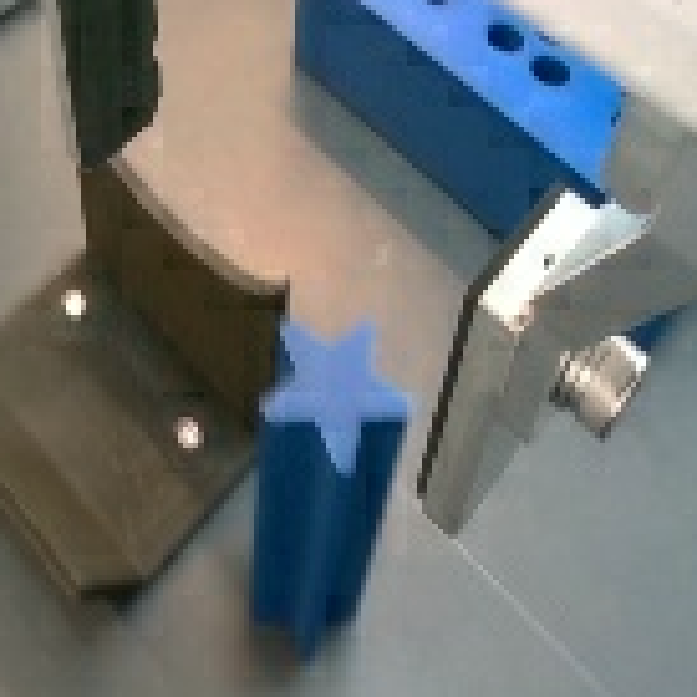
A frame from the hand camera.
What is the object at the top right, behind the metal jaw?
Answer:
It is a blue block with round holes in its top.
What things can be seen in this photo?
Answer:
Blue star-shaped peg, dark curved bracket, metal gripper jaw with a screw, blue block with holes, grey surface
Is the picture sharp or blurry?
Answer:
Somewhat blurry and low resolution
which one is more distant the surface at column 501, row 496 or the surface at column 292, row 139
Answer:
the surface at column 292, row 139
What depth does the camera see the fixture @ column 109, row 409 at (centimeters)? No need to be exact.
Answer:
33 cm
